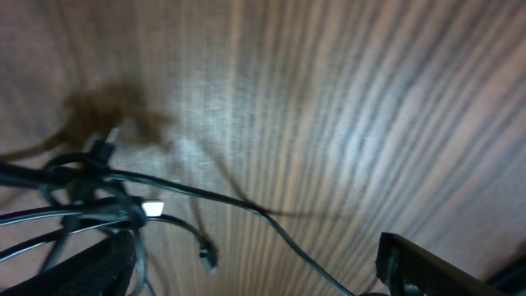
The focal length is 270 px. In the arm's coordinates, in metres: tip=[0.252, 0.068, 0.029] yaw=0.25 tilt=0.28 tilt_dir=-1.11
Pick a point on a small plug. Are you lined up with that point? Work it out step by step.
Small plug: pixel (209, 251)
Where the gripper would land: (255, 165)
Gap right in the picture ≈ -0.031 m
Gap up in the picture ≈ -0.074 m
Picture right, in the arm's axes = (cos(yaw), sin(yaw)) = (cos(0.25), sin(0.25)) = (0.969, 0.247)
Picture up, in the arm's axes = (-sin(yaw), cos(yaw)) = (-0.247, 0.969)
Move = gap right * picture right + gap up * picture up = -0.031 * (0.969, 0.247) + (-0.074) * (-0.247, 0.969) = (-0.012, -0.079) m
New position = tip + move = (0.252, 0.068) + (-0.012, -0.079) = (0.240, -0.011) m
Distance to move = sqrt((-0.012)^2 + (-0.079)^2) = 0.080 m
Lined up (within 0.02 m)? 0.080 >= 0.02, so no
